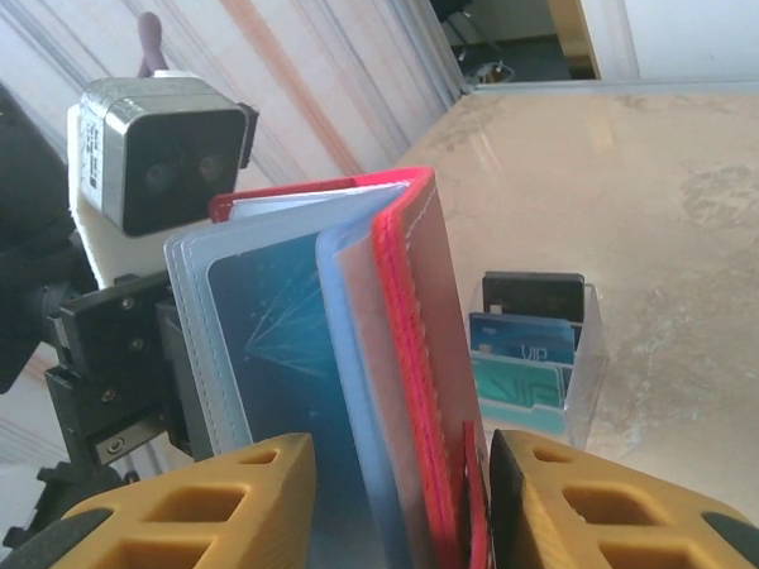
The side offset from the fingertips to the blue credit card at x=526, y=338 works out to 9.4 cm right.
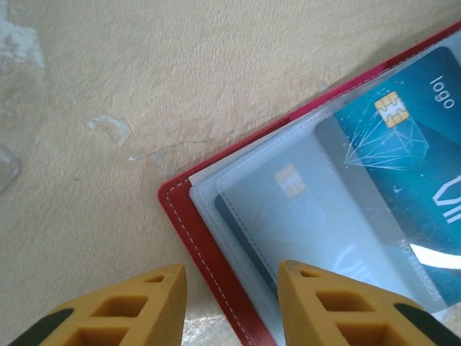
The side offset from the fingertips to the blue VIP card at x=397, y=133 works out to 6.1 cm right.
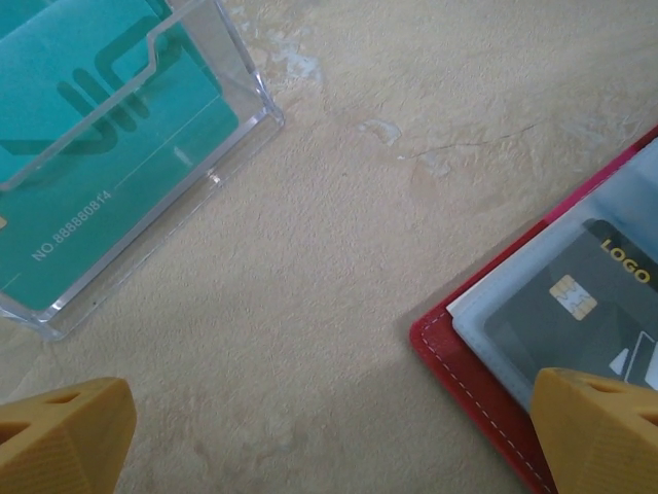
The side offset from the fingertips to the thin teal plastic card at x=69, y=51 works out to 7.0 cm left.
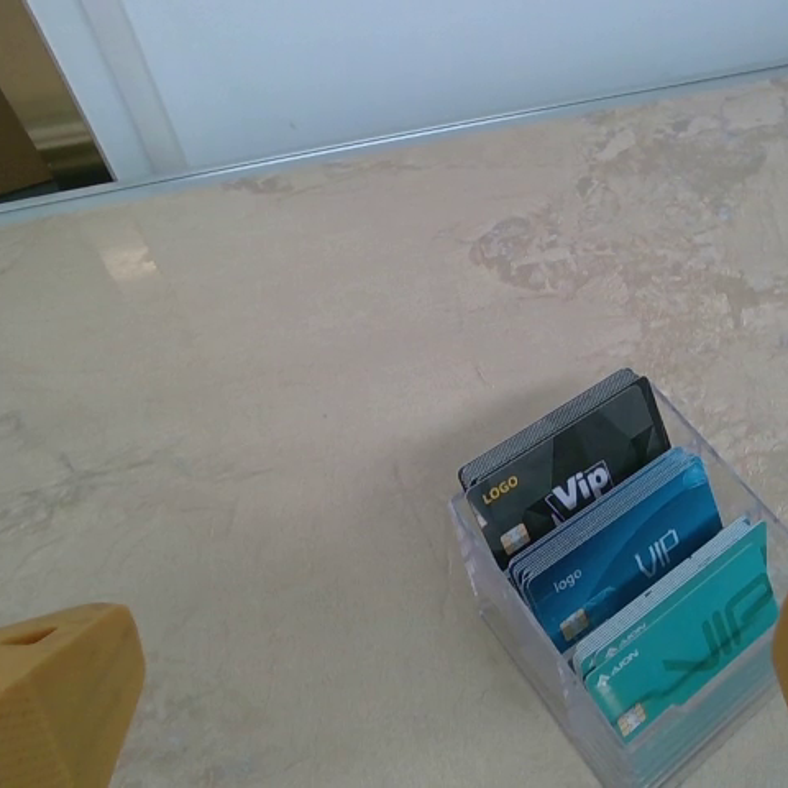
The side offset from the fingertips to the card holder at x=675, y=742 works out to 7.9 cm right.
